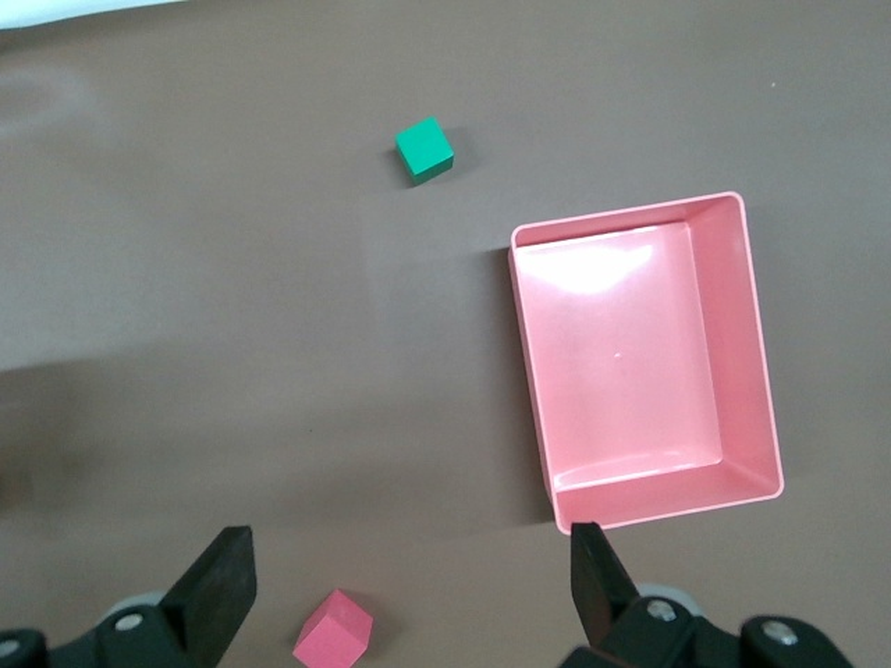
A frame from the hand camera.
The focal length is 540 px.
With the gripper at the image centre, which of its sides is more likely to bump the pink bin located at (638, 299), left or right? Right
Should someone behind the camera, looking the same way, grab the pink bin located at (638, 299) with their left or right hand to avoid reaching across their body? Right
